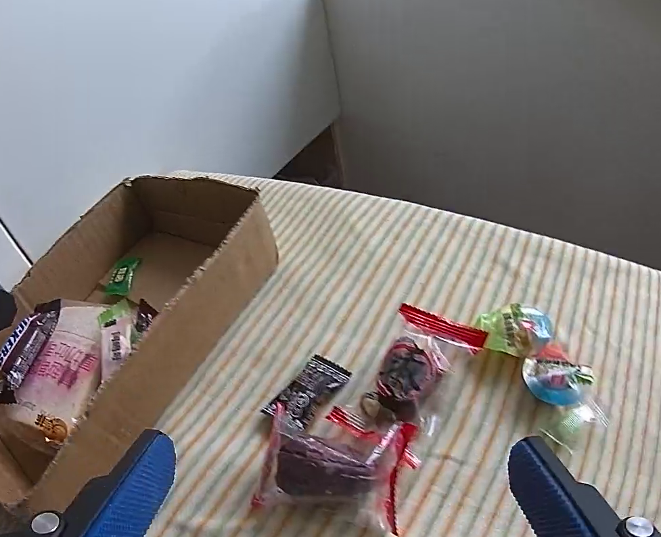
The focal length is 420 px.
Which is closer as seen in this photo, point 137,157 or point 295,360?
point 295,360

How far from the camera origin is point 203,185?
0.31 meters

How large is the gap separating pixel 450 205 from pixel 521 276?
22.60 inches

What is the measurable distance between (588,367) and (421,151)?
0.62 meters

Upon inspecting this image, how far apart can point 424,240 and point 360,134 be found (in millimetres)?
561

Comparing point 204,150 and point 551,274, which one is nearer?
point 551,274

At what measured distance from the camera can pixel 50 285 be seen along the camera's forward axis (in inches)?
11.67

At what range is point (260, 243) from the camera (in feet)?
0.94

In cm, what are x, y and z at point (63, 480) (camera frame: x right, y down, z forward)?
(-14.0, 10.4, 16.1)

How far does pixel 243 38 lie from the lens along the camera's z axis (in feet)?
1.72

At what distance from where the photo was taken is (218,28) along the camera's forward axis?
478mm

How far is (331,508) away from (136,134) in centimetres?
42.8

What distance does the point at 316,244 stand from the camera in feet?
1.08

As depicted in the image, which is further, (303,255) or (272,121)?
(272,121)

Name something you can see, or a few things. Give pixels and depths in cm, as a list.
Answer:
- cardboard box (214,287): 24.8 cm
- black sachet (305,393): 22.8 cm
- pink bread pack (62,368): 21.9 cm

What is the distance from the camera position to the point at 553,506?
0.07 meters

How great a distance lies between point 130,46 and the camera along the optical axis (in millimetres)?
377

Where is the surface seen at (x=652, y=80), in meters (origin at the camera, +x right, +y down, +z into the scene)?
(0.478, -0.305, 0.441)
